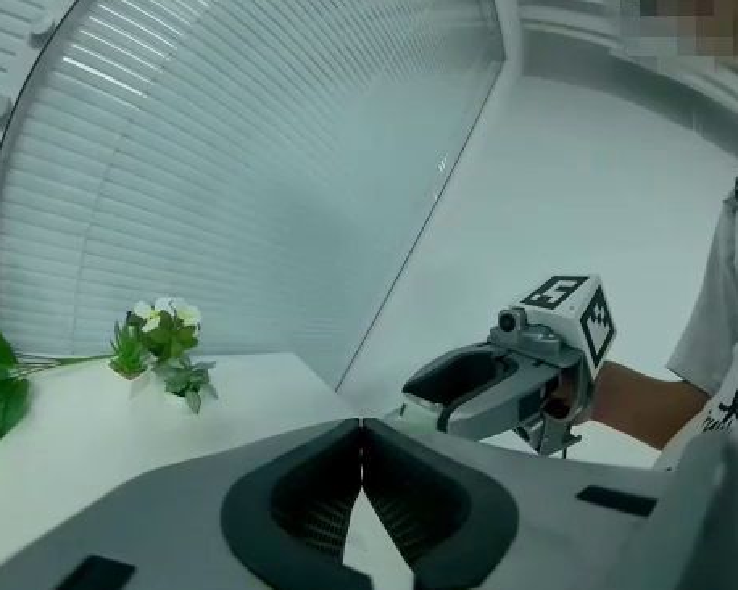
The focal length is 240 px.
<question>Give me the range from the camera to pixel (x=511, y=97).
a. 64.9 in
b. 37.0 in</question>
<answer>b</answer>
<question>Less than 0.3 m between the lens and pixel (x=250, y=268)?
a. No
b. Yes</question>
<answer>a</answer>
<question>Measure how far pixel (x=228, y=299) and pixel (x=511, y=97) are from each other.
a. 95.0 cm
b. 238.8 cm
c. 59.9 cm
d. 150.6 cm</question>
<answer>d</answer>
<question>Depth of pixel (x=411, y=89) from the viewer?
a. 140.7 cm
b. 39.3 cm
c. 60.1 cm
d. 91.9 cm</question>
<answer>c</answer>
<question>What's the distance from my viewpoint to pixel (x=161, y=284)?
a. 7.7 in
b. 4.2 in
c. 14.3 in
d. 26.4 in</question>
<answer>c</answer>
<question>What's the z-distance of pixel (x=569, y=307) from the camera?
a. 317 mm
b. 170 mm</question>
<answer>b</answer>
